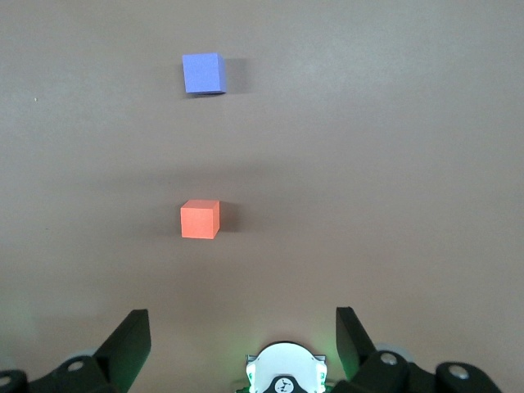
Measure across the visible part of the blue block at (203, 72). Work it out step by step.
True size ≈ 6.4 cm
Edge pixels: (203, 53), (205, 93)
Apparent size = √((205 − 203)² + (93 − 53)²) = 40 px
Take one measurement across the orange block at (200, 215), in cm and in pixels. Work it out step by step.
True size ≈ 7.7 cm
Edge pixels: (200, 200), (200, 237)
Apparent size = 237 − 200 = 37 px
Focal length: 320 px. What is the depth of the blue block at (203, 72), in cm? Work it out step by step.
Distance = focal length × true size / apparent size = 320 × 6.4 / 40 = 51.2 cm
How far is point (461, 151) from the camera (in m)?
0.595
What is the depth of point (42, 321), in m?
0.767
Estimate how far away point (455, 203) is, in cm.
62.2
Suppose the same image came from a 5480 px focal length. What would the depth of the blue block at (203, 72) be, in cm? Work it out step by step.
Distance = focal length × true size / apparent size = 5480 × 6.4 / 40 = 876.8 cm
